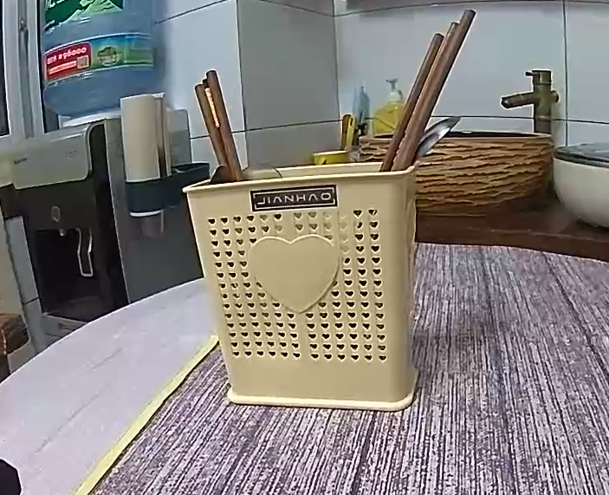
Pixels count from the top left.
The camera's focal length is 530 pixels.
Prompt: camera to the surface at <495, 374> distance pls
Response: Approx. 36.3 centimeters

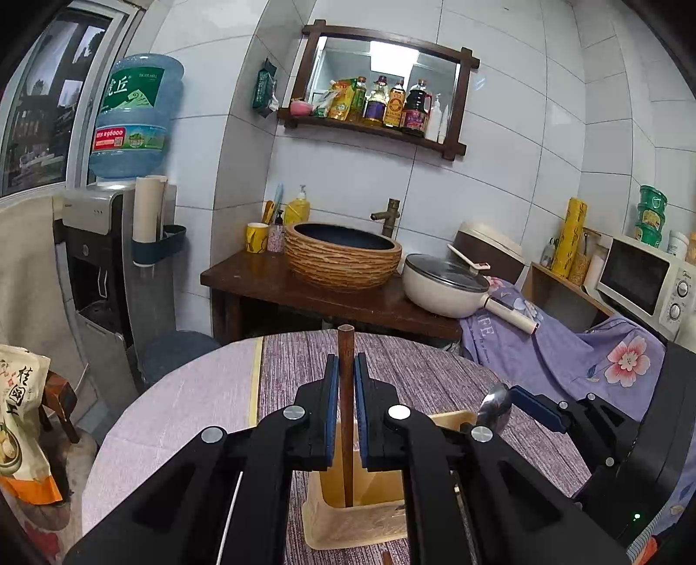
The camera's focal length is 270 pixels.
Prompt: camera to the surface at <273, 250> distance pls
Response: Approx. 98.6 centimeters

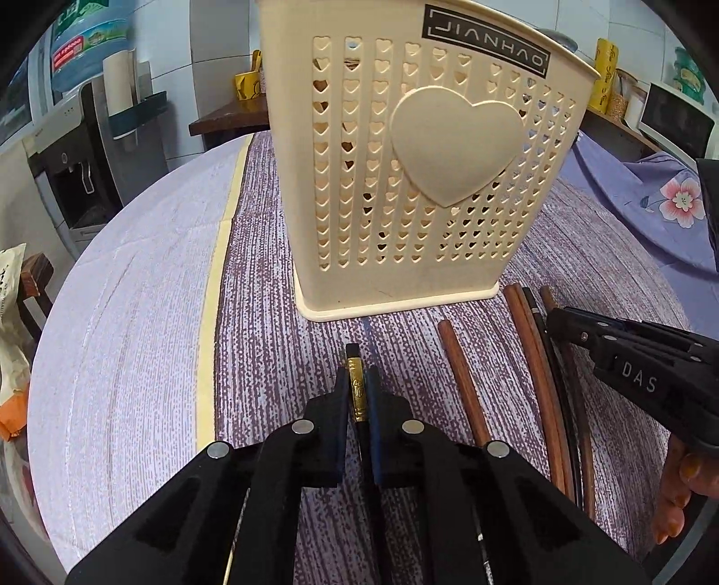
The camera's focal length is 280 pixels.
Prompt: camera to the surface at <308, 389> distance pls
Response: Approx. 12.5 centimeters

